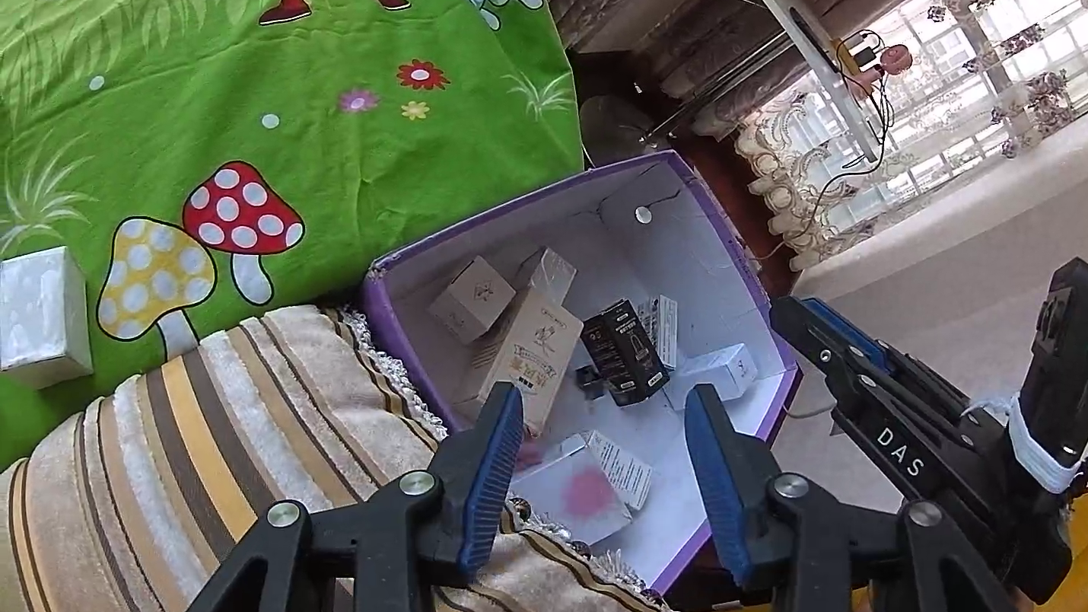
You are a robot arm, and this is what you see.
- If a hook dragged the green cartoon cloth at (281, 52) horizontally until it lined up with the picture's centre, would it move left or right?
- Right
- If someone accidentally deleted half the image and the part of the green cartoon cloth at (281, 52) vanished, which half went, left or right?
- Left
